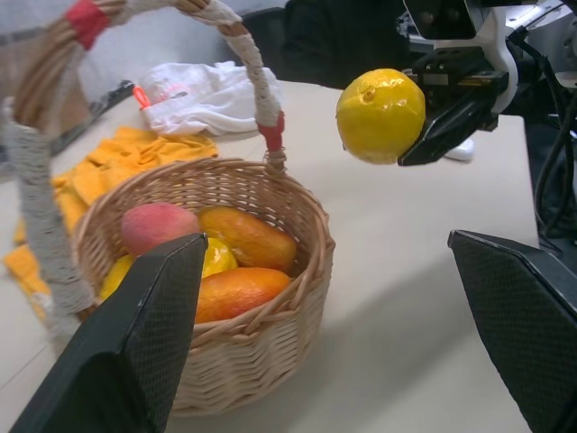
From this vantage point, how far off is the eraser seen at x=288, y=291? not found
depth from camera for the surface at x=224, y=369 approximately 22.3 cm
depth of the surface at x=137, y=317 approximately 6.1 cm
